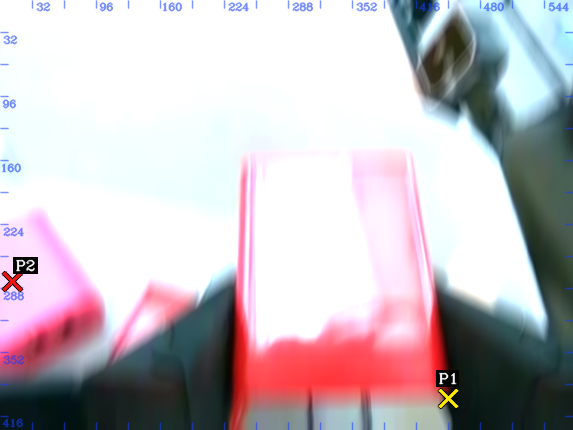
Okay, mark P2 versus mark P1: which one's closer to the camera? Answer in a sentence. Mark P2 and mark P1 differ in depth, and the closer of them is mark P1.
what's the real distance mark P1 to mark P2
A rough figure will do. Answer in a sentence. The segment joining mark P1 and mark P2 has a length of 12 cm.
